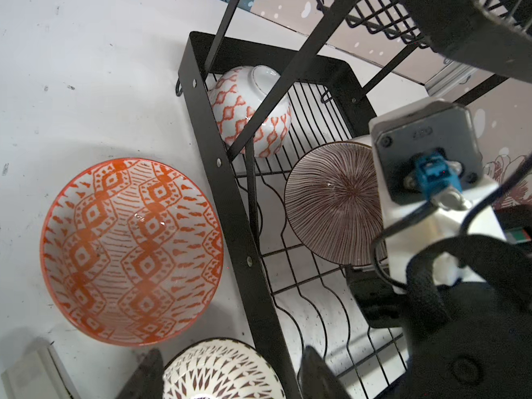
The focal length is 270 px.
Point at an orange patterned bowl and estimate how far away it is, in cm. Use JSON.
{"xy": [132, 252], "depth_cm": 22.0}
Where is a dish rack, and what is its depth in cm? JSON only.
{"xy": [494, 31], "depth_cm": 11.1}
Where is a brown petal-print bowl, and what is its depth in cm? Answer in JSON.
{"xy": [330, 196], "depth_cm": 29.1}
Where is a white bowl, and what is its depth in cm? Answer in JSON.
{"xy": [236, 96], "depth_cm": 30.4}
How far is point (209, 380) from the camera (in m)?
0.23
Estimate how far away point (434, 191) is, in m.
0.11
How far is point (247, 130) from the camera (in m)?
0.23
